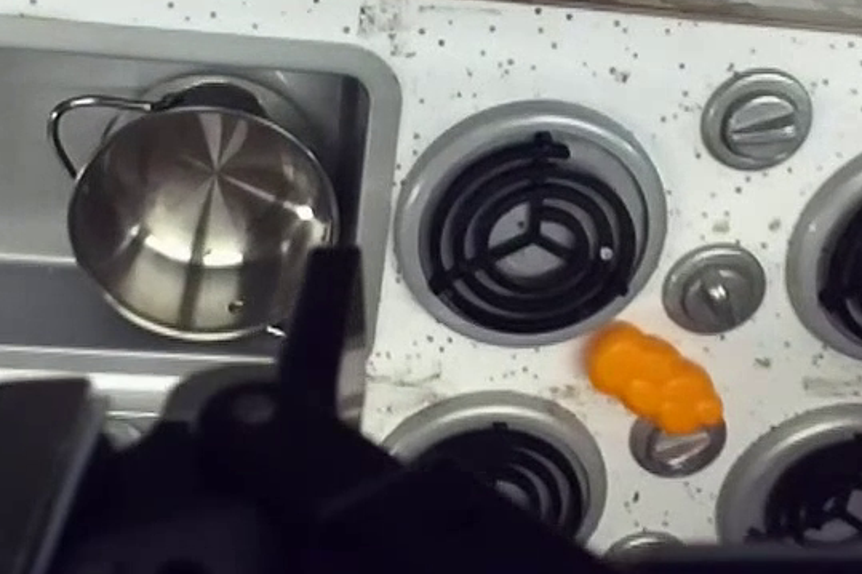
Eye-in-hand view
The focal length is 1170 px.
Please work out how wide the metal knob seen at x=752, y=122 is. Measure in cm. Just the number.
5.2

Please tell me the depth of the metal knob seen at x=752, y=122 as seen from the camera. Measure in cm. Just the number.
56.2

